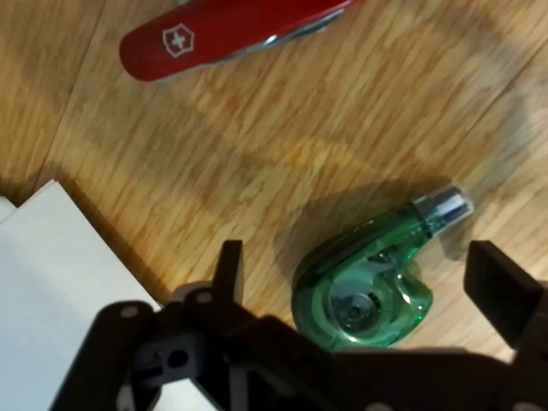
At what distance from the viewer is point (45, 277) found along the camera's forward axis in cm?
19.4

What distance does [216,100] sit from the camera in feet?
0.530

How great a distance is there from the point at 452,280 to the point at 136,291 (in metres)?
0.136

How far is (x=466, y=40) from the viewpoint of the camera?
139mm

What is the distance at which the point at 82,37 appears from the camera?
6.39 inches

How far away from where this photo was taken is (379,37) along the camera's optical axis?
0.143 metres

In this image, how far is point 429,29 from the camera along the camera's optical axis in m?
0.140

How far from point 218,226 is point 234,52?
0.073 meters

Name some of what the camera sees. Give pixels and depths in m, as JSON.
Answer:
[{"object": "tape roller", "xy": [359, 291], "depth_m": 0.160}, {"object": "red pocket knife", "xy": [212, 43], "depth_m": 0.138}]

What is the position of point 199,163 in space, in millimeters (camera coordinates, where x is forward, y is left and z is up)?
(172, 31, 17)

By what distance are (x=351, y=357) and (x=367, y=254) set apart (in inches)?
2.64

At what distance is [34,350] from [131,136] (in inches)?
4.87

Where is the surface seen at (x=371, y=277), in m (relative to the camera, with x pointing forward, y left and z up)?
(0.158, -0.037, -0.027)

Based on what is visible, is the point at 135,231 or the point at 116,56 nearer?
the point at 116,56

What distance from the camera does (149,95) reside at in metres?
0.166

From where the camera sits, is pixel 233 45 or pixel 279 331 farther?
pixel 233 45

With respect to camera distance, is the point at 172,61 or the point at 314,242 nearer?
the point at 172,61

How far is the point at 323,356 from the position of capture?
0.086 metres
